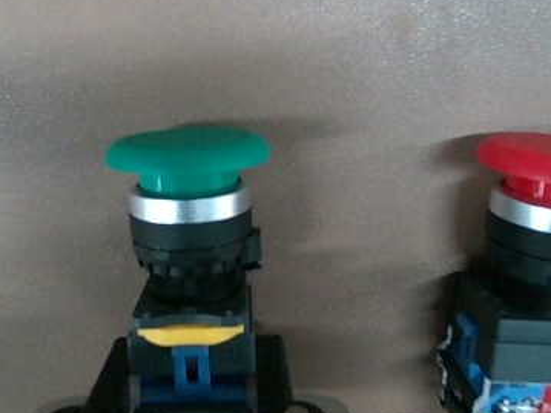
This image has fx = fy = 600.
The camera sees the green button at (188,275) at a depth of 12.9 cm.
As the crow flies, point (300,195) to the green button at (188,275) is 4.5 cm.
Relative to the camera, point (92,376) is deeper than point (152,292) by 3.9 cm.
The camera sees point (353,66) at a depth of 15.3 cm.
